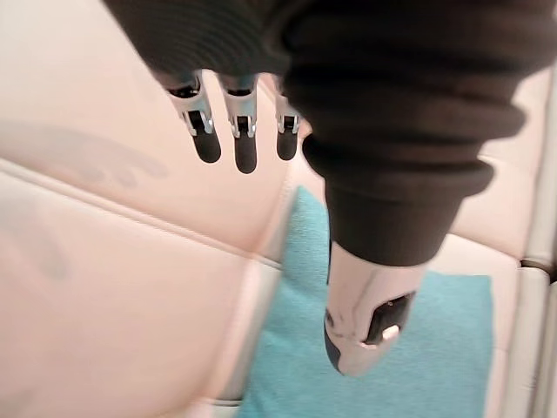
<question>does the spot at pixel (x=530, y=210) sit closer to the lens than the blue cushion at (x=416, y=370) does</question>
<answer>No.</answer>
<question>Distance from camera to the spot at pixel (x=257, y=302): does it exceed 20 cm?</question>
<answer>Yes.</answer>
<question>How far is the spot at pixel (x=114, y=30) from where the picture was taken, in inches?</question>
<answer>8.2 in.</answer>
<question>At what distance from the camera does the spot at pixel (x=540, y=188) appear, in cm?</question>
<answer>60.0 cm.</answer>
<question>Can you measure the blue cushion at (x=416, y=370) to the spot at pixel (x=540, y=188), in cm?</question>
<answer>54.6 cm.</answer>
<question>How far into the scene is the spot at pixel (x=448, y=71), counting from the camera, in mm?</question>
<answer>43 mm.</answer>
